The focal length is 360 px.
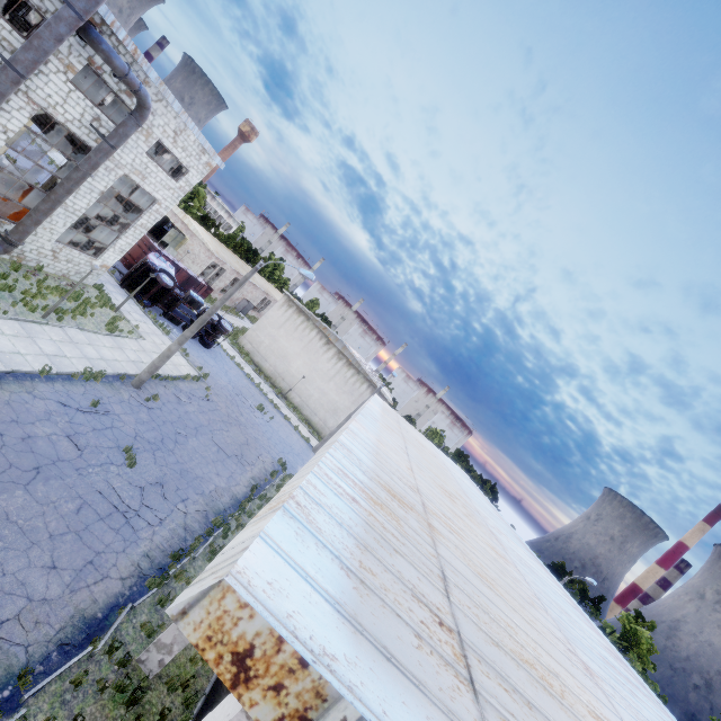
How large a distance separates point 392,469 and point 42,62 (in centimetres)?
1765

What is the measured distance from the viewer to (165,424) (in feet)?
58.1

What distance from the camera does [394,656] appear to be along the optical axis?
1.91 metres

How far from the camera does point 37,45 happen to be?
39.1 ft

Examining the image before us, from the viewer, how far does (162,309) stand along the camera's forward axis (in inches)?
1113

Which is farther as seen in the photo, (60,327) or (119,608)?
(60,327)

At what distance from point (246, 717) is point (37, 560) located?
1068 centimetres

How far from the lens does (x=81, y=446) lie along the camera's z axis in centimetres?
1261

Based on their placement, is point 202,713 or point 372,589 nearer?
point 372,589

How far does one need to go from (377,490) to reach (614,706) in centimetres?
347

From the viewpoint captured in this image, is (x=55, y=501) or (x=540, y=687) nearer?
(x=540, y=687)

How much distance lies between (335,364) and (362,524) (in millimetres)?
35828

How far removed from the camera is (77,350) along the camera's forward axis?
16.6 m

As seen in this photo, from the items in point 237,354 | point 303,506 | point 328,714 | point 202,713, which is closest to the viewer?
point 328,714

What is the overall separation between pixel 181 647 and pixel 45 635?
2896 mm

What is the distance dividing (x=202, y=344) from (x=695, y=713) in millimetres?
125449

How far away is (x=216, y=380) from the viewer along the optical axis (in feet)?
90.2

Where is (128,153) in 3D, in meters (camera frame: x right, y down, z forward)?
(-11.62, -10.38, 18.09)

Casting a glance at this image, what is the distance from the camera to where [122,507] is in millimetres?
12039

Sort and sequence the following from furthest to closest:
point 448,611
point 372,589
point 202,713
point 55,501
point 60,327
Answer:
1. point 60,327
2. point 55,501
3. point 202,713
4. point 448,611
5. point 372,589

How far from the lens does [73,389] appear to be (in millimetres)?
14516

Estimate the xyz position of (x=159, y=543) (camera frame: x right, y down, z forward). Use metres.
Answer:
(-6.79, 6.18, 12.18)

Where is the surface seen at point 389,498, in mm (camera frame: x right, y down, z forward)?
(353, 1696, 4430)
